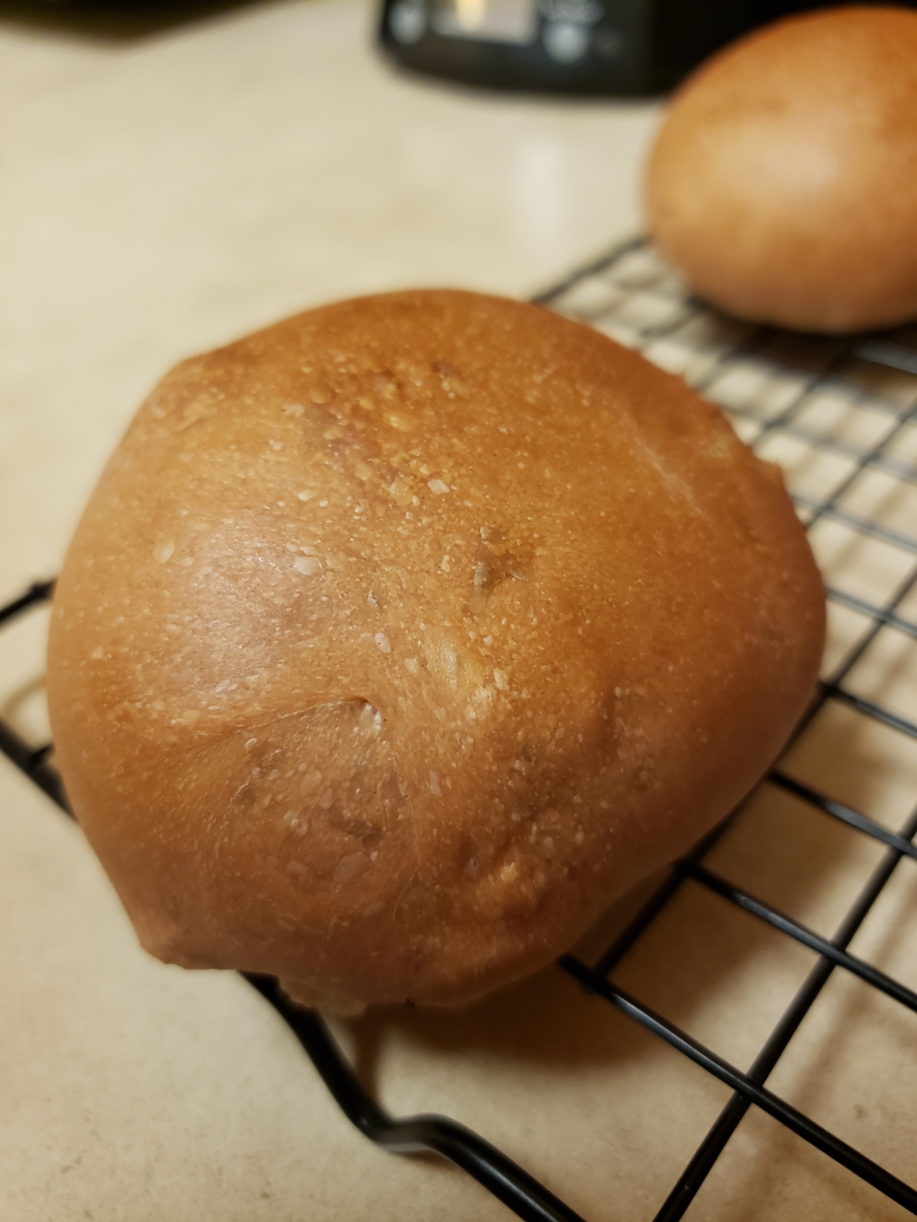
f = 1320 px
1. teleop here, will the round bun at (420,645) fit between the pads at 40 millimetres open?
No.
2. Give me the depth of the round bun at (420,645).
0.171 metres.
